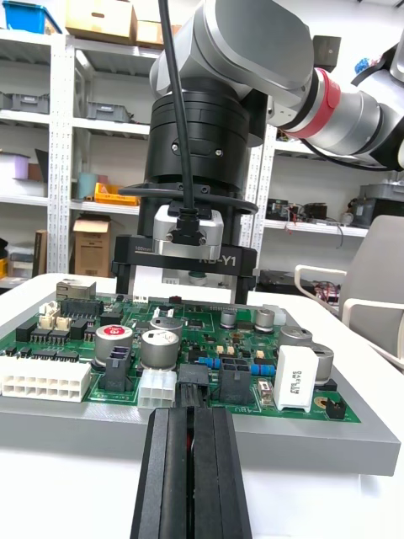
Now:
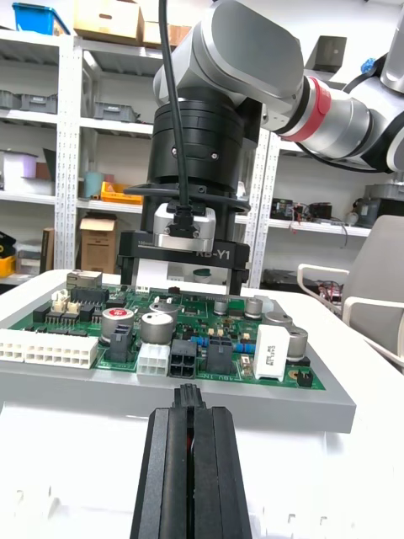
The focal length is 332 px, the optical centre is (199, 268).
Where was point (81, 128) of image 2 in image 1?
[73, 128]
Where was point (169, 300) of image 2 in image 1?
[171, 312]
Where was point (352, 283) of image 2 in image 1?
[349, 284]
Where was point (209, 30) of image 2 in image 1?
[212, 14]
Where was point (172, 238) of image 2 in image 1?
[174, 245]
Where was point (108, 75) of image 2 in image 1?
[101, 75]
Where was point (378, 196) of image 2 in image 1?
[373, 196]
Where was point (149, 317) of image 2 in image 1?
[150, 335]
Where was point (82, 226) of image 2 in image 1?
[75, 228]
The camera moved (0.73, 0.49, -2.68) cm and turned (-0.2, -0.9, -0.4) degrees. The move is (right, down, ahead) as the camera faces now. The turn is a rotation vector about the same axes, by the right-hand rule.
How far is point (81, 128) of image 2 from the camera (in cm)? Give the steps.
Match in image 1: (73, 128)
Lens distortion: small
With the camera's turn undone = (73, 128) rotated by (0.2, 0.9, 0.4) degrees = (80, 127)
Parallax in x = 80 - 81 = -1 px, too small to triangulate
Depth: about 236.4 cm
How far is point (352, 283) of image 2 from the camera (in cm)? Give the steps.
Match in image 1: (349, 284)
Lens distortion: small
With the camera's turn undone = (349, 284) rotated by (0.2, 0.9, 0.4) degrees = (355, 284)
Parallax in x = 355 - 352 = 3 px, too small to triangulate
Depth: about 156.2 cm
